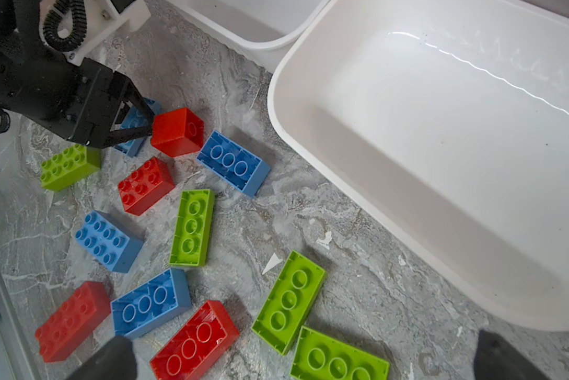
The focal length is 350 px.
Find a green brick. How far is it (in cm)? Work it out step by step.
Position in the image: (279, 320)
Endpoints: (270, 293), (308, 313)
Size in pixels = sqrt((308 - 270)^2 + (313 - 293)^2) = 43 px
Actual size: about 3.5 cm
Depth = focal length * actual size / size in pixels = 350 * 3.5 / 43 = 28.5 cm
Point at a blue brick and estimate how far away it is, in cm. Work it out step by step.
Position in the image: (143, 309)
Endpoints: (114, 324), (186, 284)
Size in pixels = sqrt((186 - 114)^2 + (324 - 284)^2) = 82 px
Actual size: about 7.3 cm
Depth = focal length * actual size / size in pixels = 350 * 7.3 / 82 = 31.2 cm
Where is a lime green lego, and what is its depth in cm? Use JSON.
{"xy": [332, 365], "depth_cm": 24.4}
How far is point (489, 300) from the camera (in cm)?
17.7
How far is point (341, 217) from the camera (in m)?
0.288
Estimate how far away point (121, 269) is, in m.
0.335
